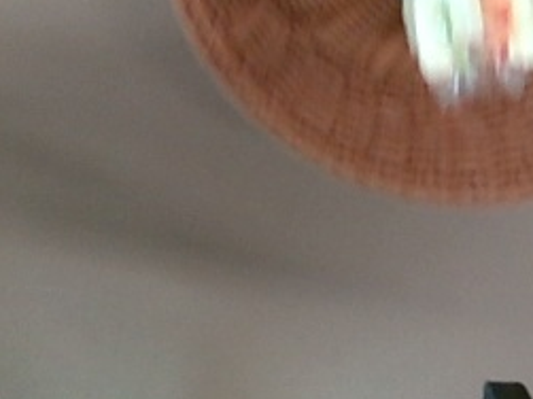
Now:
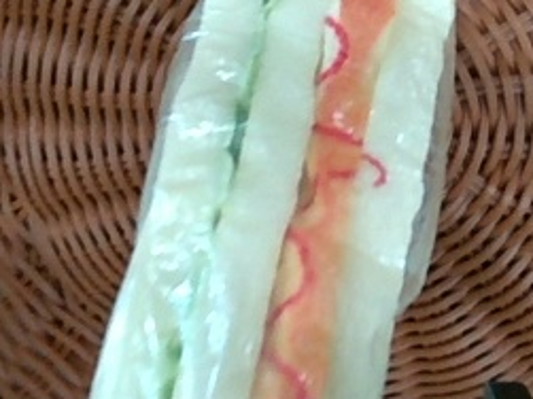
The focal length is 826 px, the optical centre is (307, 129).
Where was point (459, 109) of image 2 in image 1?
out of view
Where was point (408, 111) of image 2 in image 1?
out of view
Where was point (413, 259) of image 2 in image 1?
out of view
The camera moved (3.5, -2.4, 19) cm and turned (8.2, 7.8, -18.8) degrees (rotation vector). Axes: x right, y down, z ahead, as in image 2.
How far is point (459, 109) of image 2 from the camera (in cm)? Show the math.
Match in image 1: out of view, so can't triangulate
Depth by eye ≈ 22.9 cm
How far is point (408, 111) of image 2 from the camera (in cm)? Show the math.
Match in image 1: out of view, so can't triangulate
Depth by eye ≈ 15.4 cm
